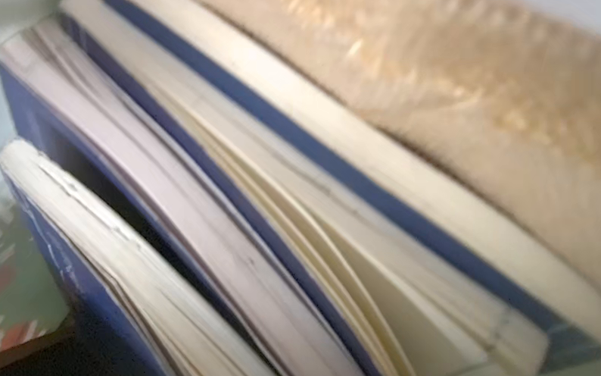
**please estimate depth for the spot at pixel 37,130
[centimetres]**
12.0 centimetres

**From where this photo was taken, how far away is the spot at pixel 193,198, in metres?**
0.108 metres

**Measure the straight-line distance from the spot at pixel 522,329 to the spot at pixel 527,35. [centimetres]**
6.7 centimetres

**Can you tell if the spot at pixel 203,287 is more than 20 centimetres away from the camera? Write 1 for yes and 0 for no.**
0

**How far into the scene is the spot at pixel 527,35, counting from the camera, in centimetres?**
6.0 centimetres

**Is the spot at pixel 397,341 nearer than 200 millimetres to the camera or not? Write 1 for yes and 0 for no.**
1

